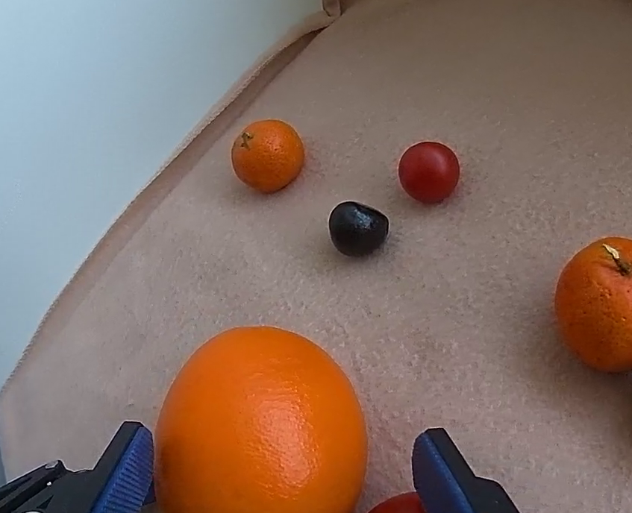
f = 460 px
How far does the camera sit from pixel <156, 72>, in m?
0.249 metres
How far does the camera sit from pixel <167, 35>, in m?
0.243 metres
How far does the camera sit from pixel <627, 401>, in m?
0.114 metres
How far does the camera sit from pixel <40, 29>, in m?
0.190 metres
